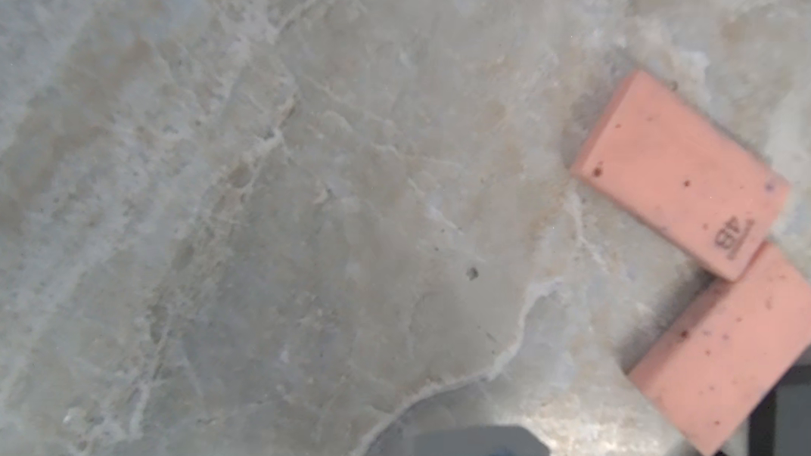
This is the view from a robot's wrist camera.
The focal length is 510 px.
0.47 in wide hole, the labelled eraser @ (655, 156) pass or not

No

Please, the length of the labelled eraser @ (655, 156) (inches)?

1.8

